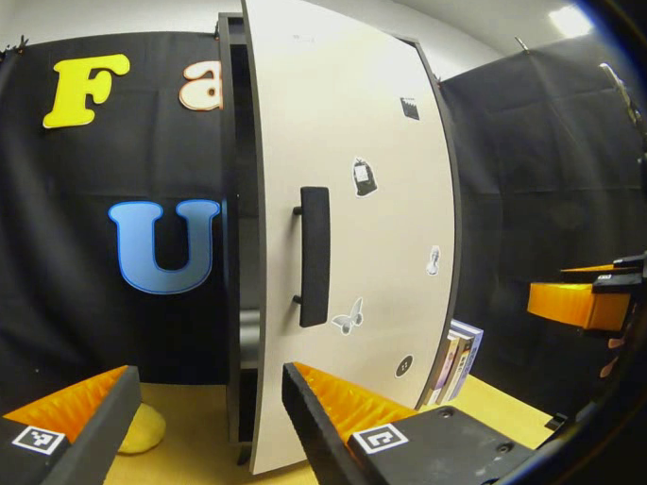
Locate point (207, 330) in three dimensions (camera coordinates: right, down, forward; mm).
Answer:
(-325, 304, 812)

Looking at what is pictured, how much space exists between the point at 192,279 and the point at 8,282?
0.592 metres

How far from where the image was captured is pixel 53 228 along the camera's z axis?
1.937 ft

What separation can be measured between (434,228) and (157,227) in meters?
0.693

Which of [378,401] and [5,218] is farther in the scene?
[5,218]

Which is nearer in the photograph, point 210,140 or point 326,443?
point 326,443

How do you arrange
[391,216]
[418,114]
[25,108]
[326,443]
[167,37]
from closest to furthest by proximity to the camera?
[326,443] < [391,216] < [418,114] < [25,108] < [167,37]

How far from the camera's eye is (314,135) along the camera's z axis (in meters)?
0.320

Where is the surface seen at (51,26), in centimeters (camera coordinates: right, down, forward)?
(-87.6, -94.1, 47.9)

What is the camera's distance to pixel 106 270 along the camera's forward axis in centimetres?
67.5

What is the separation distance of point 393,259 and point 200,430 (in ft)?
2.098

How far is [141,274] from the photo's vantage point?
2.369ft

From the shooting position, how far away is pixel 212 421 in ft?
2.041

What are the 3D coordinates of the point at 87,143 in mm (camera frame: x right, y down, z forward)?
(-653, -332, 625)

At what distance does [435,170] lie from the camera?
462mm

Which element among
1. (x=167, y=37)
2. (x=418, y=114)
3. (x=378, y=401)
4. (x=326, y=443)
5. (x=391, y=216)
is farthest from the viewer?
(x=167, y=37)

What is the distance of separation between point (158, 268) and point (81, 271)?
9.14 inches

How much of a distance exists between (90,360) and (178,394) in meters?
0.302

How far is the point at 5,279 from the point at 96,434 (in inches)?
36.98

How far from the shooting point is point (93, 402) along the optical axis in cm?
7.9

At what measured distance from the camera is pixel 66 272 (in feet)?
2.019

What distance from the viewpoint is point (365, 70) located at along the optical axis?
0.369 metres

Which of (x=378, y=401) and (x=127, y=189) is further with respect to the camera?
(x=127, y=189)
